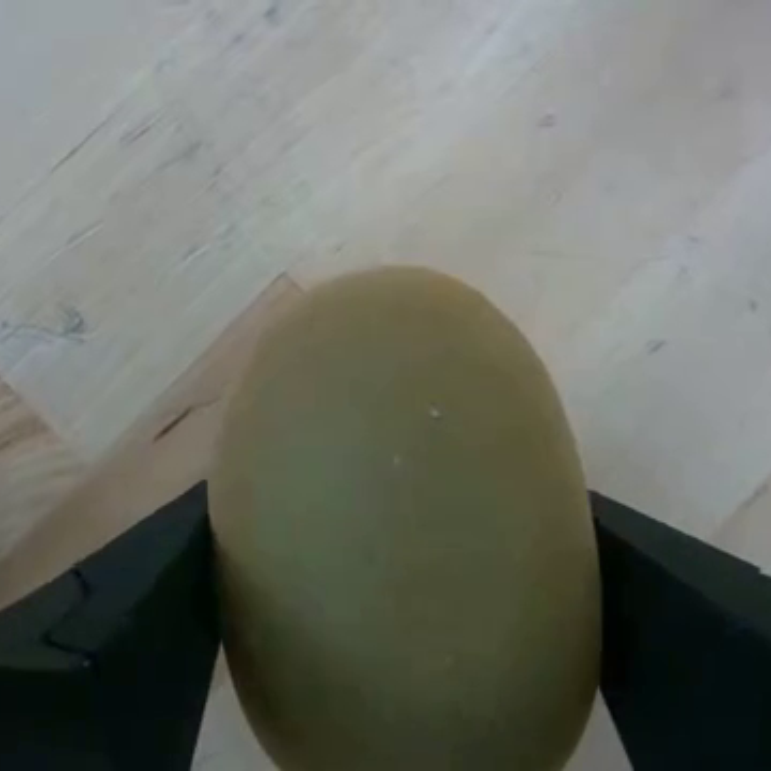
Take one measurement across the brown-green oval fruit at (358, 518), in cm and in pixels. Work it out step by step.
Actual size ≈ 4.7 cm
Edge pixels: (210, 518), (592, 518)
Size in the image = 592 - 210 = 382 px
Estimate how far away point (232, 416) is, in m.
0.090
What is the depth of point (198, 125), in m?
0.121
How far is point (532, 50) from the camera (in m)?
0.122
